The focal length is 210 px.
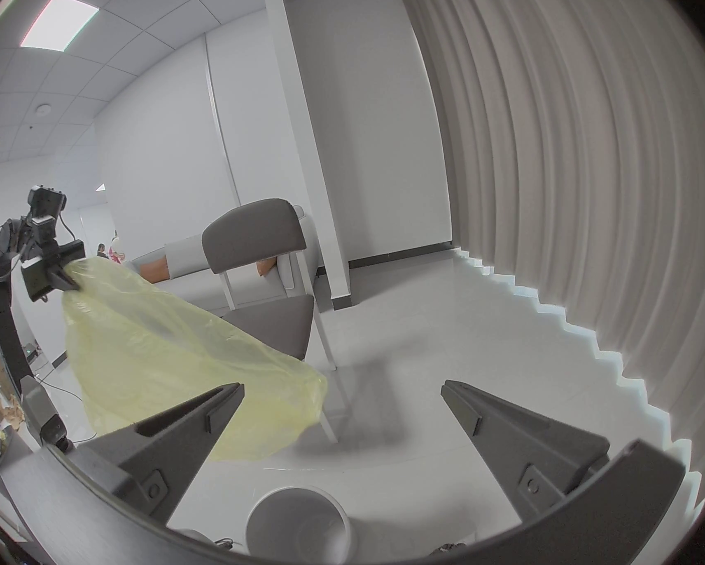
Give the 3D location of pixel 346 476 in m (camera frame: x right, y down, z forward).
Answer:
(-0.009, 0.604, 0.527)

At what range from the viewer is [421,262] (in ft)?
6.549

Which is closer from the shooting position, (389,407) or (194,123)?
(389,407)

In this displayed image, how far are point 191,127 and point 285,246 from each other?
2.135 metres

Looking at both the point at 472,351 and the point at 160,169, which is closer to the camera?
the point at 472,351

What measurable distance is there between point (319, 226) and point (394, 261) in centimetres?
108.6

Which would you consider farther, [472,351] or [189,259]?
[189,259]

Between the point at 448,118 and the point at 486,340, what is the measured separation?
1758 millimetres

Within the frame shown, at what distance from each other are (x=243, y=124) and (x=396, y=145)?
1.444m

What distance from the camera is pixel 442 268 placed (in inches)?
70.17

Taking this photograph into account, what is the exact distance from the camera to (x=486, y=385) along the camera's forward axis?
71.3 centimetres

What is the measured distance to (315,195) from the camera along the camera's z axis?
1.205 meters

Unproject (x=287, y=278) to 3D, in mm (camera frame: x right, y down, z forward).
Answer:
(-420, -28, 1333)

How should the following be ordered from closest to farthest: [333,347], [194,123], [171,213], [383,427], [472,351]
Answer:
[383,427] < [472,351] < [333,347] < [194,123] < [171,213]

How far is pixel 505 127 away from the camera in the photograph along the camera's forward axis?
94.0 centimetres

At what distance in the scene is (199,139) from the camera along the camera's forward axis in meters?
1.559

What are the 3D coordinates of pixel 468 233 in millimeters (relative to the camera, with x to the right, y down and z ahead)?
(1017, -420, 1711)

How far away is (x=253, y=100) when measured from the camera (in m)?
1.461

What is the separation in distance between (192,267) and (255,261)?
1.555 metres

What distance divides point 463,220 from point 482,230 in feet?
0.983

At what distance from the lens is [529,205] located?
97.1 centimetres

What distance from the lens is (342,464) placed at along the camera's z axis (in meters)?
0.566

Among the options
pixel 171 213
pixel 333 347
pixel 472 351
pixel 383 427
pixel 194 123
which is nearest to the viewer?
pixel 383 427
